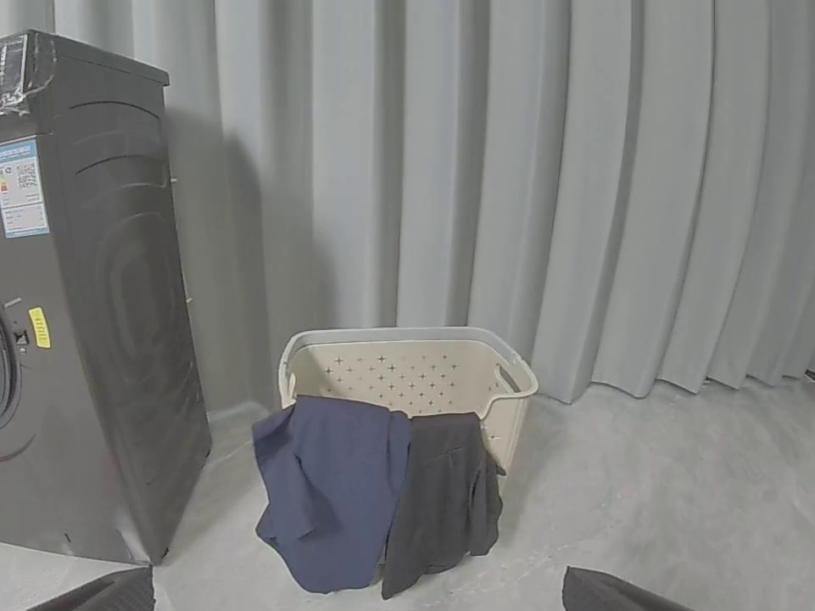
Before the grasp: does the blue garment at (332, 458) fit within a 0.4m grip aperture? yes
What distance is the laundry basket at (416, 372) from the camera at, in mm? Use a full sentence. The estimated depth of the laundry basket at (416, 372) from the camera is 837mm.
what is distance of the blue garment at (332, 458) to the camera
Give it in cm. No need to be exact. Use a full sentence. In this image, the depth of the blue garment at (332, 458) is roughly 57cm.
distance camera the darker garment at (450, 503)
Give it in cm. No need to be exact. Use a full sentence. Seen from the camera, the darker garment at (450, 503) lies at a depth of 61cm.
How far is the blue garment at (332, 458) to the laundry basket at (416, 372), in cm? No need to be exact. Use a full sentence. The segment joining the blue garment at (332, 458) and the laundry basket at (416, 372) has a length of 32cm.
